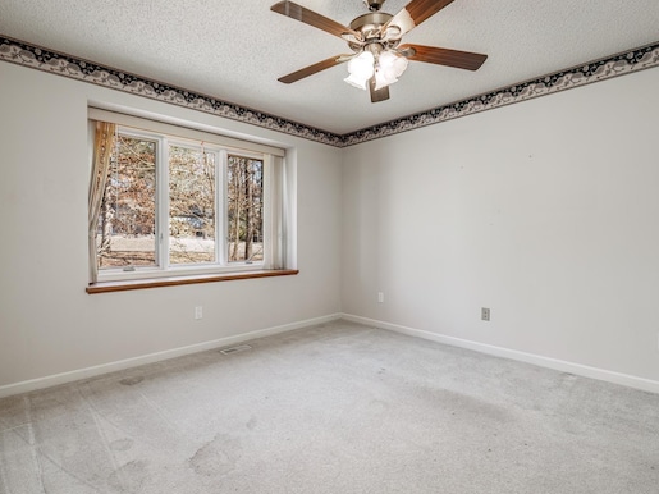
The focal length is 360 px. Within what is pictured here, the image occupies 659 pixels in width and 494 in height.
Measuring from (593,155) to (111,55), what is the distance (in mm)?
3721

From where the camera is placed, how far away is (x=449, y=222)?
12.0 ft

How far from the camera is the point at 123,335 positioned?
9.69 feet

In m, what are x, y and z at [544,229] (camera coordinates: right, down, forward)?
(1.84, -0.15, 3.04)

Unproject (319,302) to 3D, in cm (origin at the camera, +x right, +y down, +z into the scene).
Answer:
(-13, 70, 451)

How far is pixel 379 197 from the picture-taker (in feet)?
14.2

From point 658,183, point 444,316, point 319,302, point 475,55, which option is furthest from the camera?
point 319,302

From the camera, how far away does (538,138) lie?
10.0 ft

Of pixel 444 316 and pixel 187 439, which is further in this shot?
pixel 444 316

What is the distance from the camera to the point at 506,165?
325 cm

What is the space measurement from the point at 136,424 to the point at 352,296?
9.64 feet

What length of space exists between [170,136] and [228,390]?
234cm

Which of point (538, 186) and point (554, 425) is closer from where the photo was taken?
point (554, 425)

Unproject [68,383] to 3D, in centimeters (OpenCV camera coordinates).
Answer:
(-193, 101, 267)

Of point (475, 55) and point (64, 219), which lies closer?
point (475, 55)

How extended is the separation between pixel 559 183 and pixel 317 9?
2330 millimetres

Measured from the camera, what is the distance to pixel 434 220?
12.4ft

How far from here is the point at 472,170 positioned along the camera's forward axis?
3481 mm

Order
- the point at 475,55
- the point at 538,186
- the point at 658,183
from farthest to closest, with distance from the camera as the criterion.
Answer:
the point at 538,186 → the point at 658,183 → the point at 475,55

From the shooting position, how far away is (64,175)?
2.66m

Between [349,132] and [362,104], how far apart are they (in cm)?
101

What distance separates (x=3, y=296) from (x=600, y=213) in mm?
4354

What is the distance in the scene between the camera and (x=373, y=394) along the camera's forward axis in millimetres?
2520
